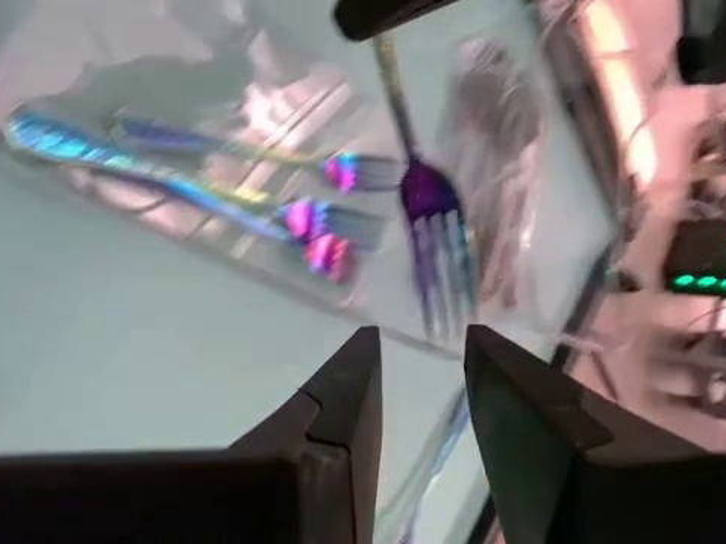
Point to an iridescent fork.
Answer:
(434, 228)

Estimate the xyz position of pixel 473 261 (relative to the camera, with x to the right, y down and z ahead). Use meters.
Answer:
(0.097, -0.009, 0.432)

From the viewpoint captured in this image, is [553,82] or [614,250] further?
[614,250]

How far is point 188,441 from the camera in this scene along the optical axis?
274 millimetres

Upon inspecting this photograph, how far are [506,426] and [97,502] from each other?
0.197ft

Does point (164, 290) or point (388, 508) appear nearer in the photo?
point (164, 290)

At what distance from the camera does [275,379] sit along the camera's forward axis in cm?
30.9

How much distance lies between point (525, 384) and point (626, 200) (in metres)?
0.623

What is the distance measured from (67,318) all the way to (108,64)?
0.407 ft

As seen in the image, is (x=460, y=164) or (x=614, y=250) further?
(x=614, y=250)

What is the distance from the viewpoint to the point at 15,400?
8.71 inches

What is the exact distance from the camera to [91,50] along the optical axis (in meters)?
0.235

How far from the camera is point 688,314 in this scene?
11.044 ft

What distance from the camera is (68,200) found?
231mm

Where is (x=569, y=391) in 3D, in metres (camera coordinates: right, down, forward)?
(0.030, 0.018, 0.072)

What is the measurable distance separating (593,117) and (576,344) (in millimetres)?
256

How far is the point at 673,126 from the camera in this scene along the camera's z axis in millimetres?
3231

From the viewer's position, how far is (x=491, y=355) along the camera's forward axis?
0.282ft

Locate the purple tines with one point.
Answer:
[441,259]
